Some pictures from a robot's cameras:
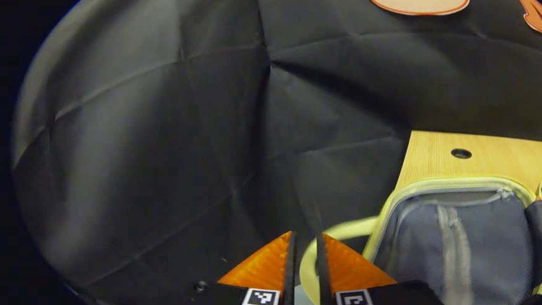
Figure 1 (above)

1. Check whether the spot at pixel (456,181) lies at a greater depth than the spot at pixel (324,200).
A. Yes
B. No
B.
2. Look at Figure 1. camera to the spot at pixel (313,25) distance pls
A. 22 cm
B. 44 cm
B.
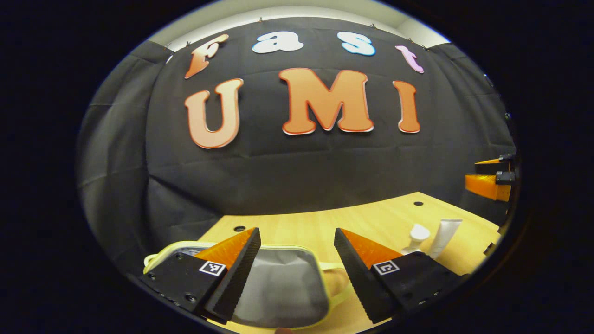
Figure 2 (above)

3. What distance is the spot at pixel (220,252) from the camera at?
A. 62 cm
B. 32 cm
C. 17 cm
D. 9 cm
D.
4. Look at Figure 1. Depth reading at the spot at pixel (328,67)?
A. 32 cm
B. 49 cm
B.
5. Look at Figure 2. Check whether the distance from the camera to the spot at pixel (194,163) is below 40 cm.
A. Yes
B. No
B.
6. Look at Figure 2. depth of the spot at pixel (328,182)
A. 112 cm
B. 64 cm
B.
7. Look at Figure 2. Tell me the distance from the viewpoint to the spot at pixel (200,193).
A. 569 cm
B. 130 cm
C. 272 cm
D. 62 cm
D.
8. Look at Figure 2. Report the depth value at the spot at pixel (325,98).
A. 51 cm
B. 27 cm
A.
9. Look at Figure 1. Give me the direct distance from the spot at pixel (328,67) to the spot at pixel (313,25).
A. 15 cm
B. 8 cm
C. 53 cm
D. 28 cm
A.
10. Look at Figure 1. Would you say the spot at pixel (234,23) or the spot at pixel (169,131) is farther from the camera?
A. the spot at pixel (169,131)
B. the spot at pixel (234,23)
B.
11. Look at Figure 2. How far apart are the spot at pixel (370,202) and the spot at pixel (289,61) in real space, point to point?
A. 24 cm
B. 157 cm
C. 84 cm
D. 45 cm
C.
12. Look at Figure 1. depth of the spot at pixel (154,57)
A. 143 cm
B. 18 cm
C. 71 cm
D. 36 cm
D.
